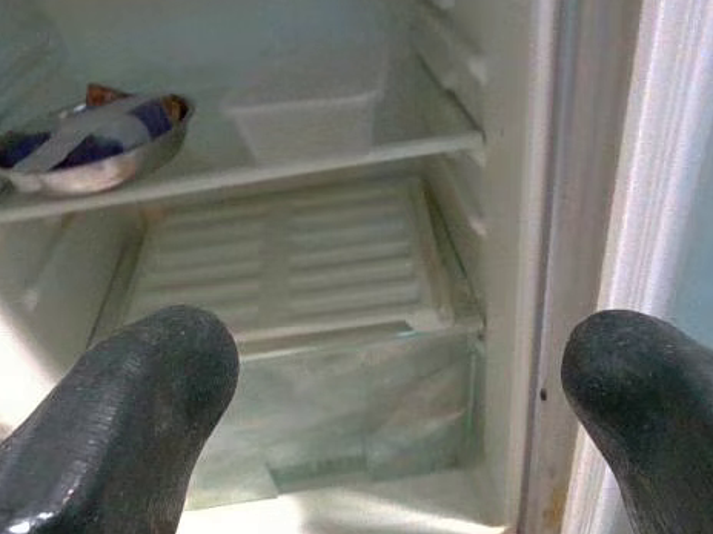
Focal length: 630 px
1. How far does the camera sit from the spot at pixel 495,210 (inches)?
18.2
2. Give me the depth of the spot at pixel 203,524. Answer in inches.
27.1
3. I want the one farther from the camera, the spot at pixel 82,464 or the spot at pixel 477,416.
spot at pixel 477,416
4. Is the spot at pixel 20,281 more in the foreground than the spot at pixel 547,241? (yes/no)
No
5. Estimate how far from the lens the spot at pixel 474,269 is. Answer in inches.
22.1
